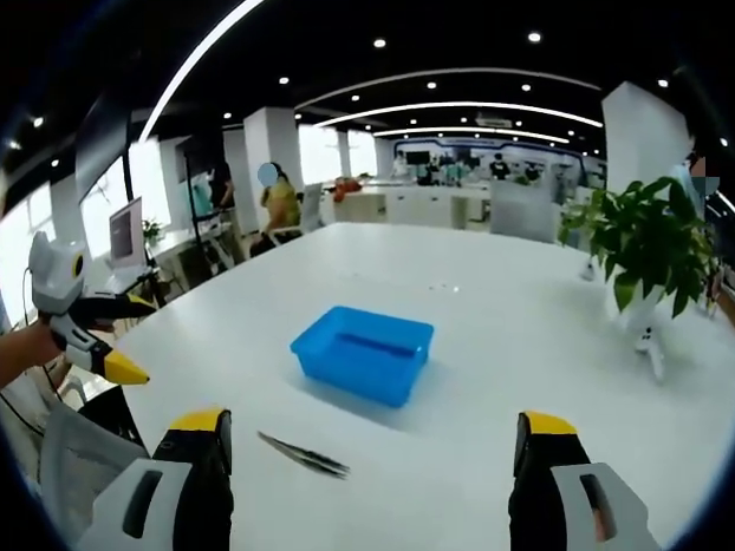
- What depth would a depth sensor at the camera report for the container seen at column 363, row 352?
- About 0.36 m.
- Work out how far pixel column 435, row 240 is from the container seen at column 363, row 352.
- About 0.63 m.
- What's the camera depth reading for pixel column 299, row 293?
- About 0.57 m.
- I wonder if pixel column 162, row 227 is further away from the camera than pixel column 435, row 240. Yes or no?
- Yes.
